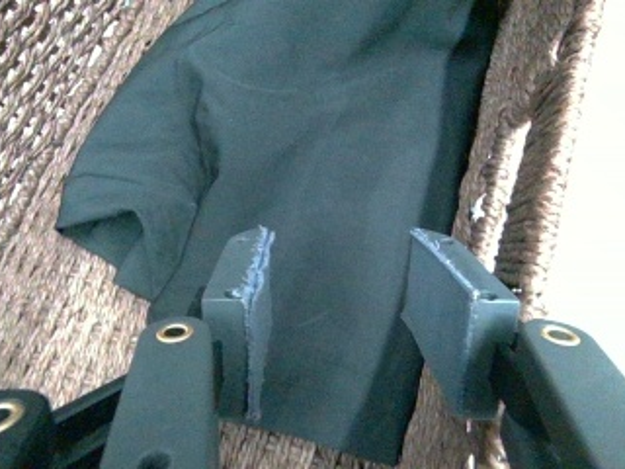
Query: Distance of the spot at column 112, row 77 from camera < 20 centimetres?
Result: No
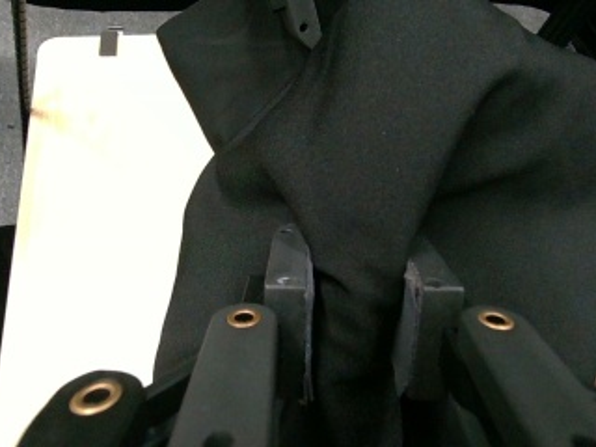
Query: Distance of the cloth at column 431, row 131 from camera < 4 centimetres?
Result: No
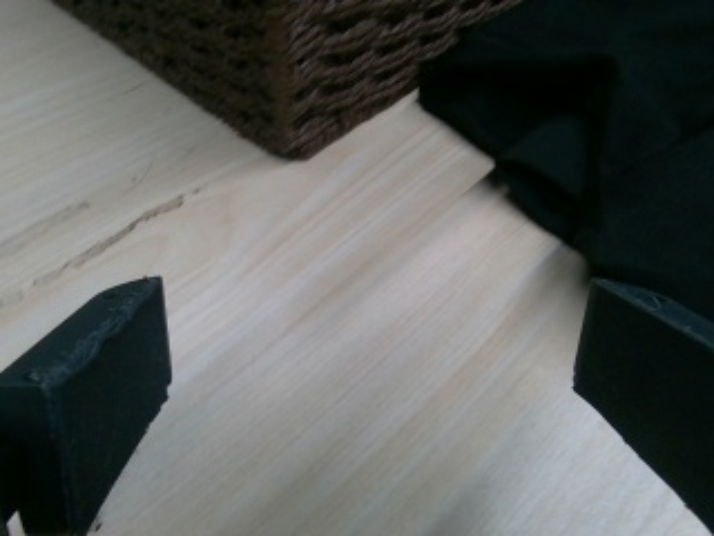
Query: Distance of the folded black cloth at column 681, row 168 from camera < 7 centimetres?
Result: No
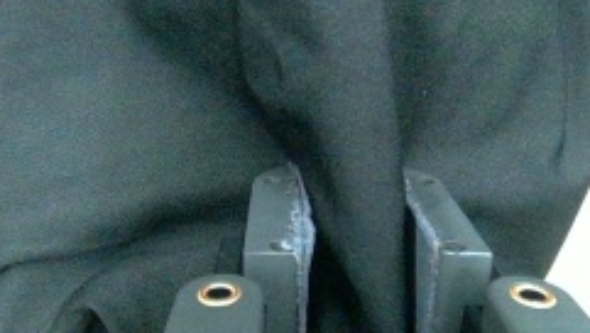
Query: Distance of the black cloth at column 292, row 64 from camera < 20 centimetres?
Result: Yes
